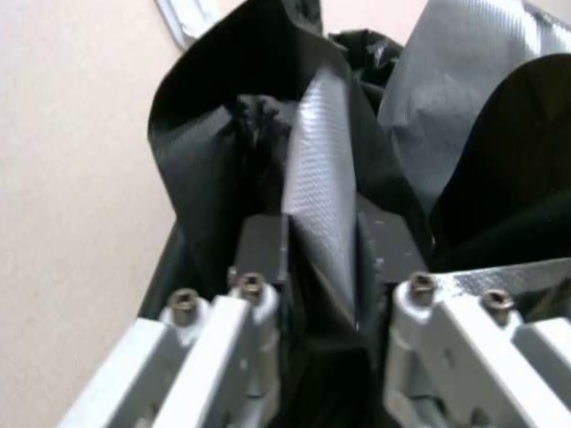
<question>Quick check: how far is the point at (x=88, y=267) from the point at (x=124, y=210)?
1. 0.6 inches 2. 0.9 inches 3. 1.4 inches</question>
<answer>3.</answer>
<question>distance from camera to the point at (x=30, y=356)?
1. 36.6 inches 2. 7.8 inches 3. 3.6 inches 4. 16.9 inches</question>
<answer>2.</answer>
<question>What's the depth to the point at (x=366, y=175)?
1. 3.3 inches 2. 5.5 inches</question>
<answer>2.</answer>
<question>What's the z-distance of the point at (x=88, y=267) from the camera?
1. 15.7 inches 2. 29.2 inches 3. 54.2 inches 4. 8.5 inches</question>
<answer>4.</answer>
